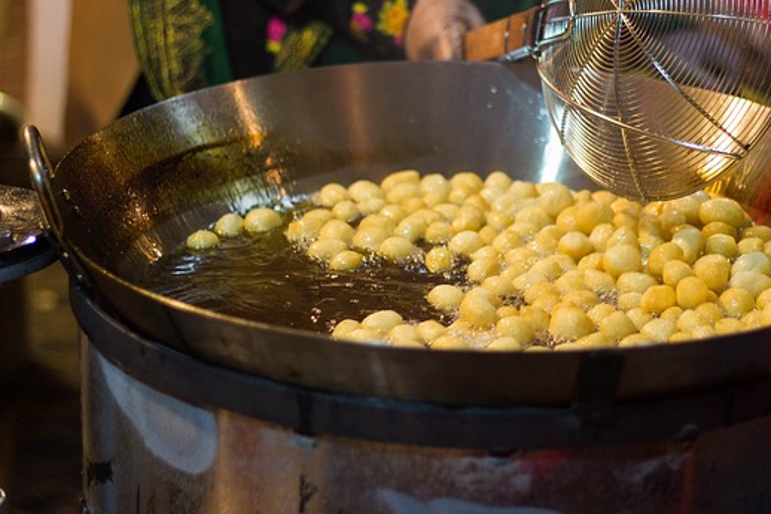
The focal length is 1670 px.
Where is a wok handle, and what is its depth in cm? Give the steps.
Pixel: (49, 201)
Edge pixels: (26, 125), (79, 283)
Size in the image = √((79 − 26)² + (283 − 125)²) = 167 px
Real size ≈ 11.6 cm
Depth = focal length × real size ÷ size in the image = 1670 × 11.6 ÷ 167 = 116.0 cm
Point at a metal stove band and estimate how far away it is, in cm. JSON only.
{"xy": [463, 422], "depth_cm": 104.6}
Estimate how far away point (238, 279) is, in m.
1.357
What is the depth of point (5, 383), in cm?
156.2
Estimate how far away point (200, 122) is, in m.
1.465
